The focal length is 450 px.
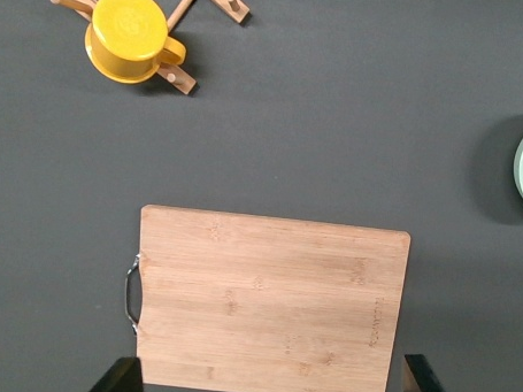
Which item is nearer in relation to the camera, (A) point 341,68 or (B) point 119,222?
(A) point 341,68

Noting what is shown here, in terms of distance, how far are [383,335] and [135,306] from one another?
32.2cm

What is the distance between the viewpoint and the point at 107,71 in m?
0.484

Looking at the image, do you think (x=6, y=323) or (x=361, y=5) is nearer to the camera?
(x=361, y=5)

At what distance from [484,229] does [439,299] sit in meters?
0.106

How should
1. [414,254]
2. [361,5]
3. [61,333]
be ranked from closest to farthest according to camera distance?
1. [361,5]
2. [414,254]
3. [61,333]

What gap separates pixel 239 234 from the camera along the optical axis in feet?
1.795

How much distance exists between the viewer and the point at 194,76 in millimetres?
535

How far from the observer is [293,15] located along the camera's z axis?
51.4 centimetres

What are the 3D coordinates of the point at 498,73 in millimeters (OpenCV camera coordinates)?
(277, -144, 502)

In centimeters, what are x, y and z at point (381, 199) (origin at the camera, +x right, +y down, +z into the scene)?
(14.7, 0.4, 53.7)

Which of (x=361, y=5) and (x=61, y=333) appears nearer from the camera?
(x=361, y=5)

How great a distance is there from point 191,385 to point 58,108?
1.260ft

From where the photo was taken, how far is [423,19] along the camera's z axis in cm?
50.2

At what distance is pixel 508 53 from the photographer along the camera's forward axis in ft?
1.635

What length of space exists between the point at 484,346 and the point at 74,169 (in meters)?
0.569

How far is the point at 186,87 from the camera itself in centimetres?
52.3

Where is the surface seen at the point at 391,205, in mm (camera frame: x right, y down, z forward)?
(160, 11, 537)

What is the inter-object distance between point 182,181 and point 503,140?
1.283 ft

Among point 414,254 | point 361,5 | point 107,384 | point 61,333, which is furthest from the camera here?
point 61,333

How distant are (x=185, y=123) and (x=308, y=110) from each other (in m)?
0.147

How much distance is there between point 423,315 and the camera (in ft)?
1.817

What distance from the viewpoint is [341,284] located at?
1.786 ft
